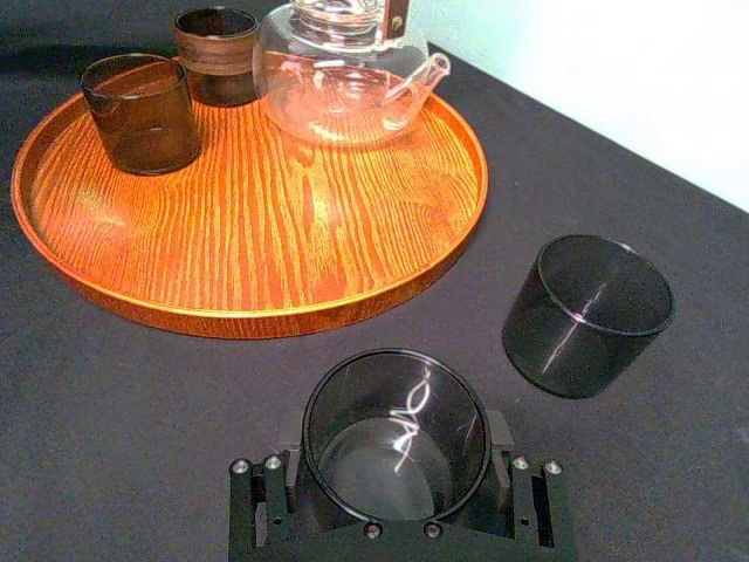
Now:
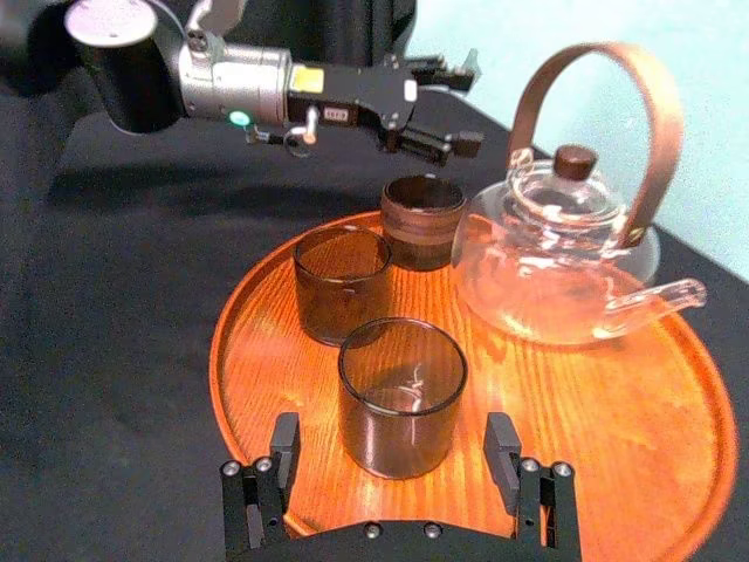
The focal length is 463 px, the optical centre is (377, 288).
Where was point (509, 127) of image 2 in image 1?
out of view
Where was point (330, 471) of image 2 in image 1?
[159, 265]
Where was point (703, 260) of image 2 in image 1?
[483, 75]
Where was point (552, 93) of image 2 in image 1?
out of view
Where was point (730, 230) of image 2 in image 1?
[500, 44]
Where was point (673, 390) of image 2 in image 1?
[451, 166]
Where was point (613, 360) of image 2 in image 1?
[405, 151]
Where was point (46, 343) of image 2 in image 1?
out of view
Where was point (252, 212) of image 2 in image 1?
[35, 73]
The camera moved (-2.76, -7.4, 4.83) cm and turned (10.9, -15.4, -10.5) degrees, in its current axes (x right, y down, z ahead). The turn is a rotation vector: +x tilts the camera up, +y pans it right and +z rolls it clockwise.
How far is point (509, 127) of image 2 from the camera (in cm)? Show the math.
In image 1: out of view, so can't triangulate
Depth ≈ 69.0 cm
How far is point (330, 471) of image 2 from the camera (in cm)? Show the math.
In image 1: (159, 265)
Lens distortion: small
With the camera's turn undone = (159, 265) rotated by (-10.9, 15.4, 10.5) degrees = (296, 326)
Shift in y = 326 − 471 = -145 px
Pixels from centre = 326 − 288 = 38 px
Depth = (focal length × move down − pixels from centre × move ahead) / shift = (463 × (-7.4) − 38 × 4.83) / (-145) = (-3426.2 − 183.54) / (-145) = -3609.74 / (-145) = 24.9 cm
